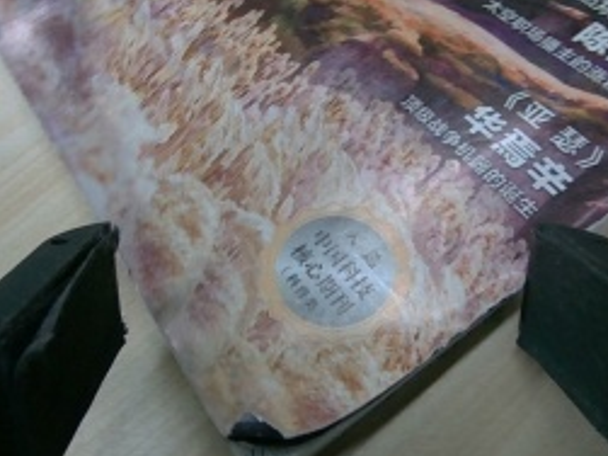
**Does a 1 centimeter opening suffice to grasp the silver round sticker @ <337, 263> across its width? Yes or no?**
no

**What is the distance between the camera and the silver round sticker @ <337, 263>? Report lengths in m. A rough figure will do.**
The depth is 0.10 meters.

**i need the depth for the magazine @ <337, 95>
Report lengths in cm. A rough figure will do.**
About 11 centimeters.

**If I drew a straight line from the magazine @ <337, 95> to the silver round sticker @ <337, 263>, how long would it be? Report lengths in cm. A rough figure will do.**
Roughly 4 centimeters.

